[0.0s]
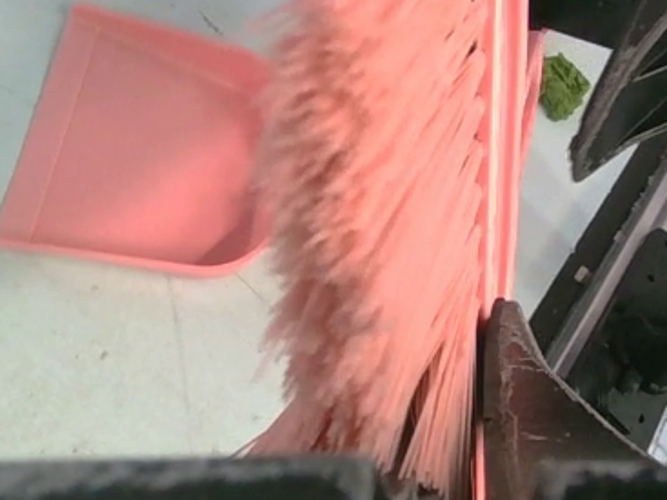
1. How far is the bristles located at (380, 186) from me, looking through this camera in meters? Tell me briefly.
Depth: 0.073 m.
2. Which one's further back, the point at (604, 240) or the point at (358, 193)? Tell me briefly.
The point at (604, 240).
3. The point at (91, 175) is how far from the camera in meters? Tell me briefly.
Somewhere near 0.419 m.
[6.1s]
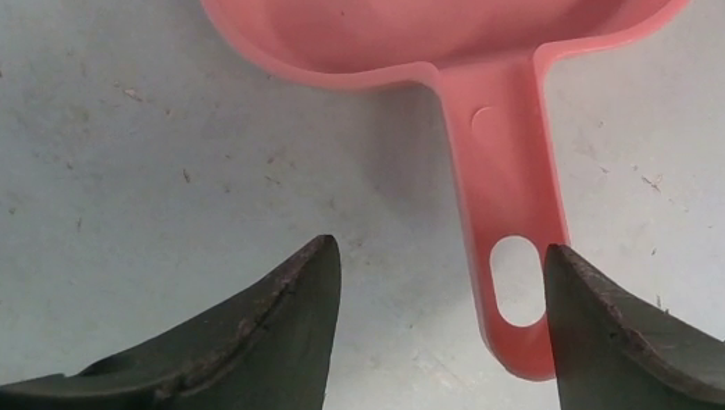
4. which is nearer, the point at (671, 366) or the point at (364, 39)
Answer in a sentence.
The nearer one is the point at (671, 366).
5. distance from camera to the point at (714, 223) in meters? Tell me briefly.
Somewhere near 0.181 m.
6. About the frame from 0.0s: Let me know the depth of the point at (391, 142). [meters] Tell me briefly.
Close to 0.076 m.
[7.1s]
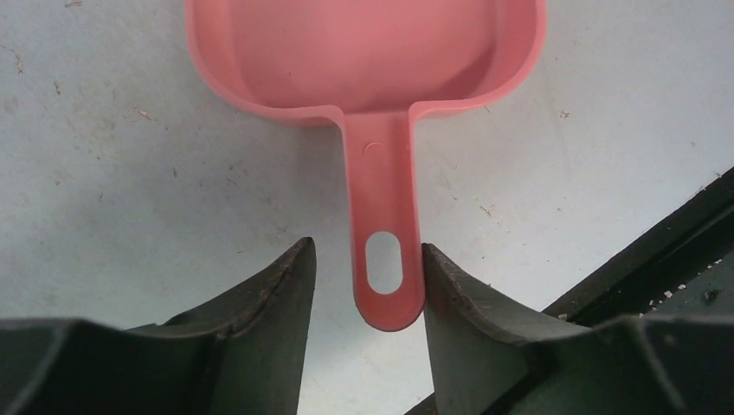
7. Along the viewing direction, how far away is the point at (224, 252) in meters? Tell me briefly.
0.173 m from the camera.
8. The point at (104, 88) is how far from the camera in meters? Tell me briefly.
About 0.165 m.
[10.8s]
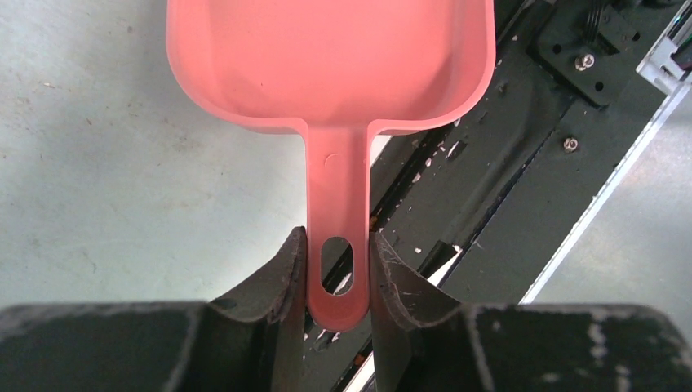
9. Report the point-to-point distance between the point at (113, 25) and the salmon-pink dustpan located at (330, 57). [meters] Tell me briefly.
Estimated: 0.140 m.
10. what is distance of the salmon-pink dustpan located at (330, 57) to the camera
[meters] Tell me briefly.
Maybe 0.168 m.
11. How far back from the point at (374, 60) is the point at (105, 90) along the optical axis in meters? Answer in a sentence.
The point at (105, 90) is 0.040 m farther back.
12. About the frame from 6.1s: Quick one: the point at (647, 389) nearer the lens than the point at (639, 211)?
yep
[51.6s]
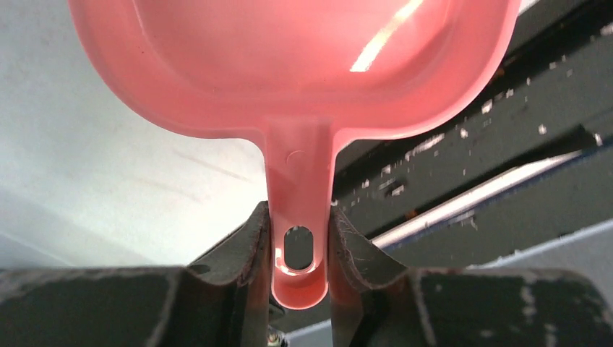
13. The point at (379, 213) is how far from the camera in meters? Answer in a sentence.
The depth is 0.217 m.
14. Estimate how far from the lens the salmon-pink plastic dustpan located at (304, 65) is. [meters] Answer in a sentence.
The depth is 0.131 m.
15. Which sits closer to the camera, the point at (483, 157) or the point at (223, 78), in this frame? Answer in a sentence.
The point at (223, 78) is nearer the lens.
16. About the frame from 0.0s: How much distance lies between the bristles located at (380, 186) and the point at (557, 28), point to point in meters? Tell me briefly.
Around 0.260 m.
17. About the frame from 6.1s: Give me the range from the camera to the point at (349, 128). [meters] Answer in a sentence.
I'd say 0.186 m.
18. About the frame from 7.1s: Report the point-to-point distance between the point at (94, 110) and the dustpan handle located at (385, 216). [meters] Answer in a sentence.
They're about 0.142 m apart.
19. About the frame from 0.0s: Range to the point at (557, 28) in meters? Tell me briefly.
Approximately 0.304 m.
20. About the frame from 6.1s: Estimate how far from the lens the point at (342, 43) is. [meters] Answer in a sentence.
The point at (342, 43) sits about 0.183 m away.
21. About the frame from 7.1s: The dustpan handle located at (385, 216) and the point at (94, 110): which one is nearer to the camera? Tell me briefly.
The dustpan handle located at (385, 216).
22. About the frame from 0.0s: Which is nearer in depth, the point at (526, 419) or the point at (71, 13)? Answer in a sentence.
The nearer one is the point at (526, 419).
